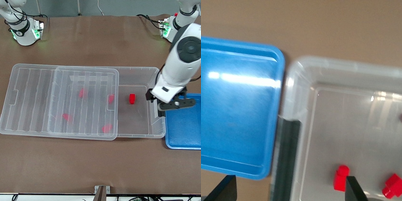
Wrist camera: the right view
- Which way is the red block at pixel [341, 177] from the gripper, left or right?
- right
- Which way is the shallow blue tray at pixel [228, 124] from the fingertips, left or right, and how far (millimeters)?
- 184 mm to the left
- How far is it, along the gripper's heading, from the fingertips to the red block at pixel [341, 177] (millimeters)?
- 265 mm
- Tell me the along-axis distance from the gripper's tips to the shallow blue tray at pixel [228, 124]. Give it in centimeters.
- 32.4 cm
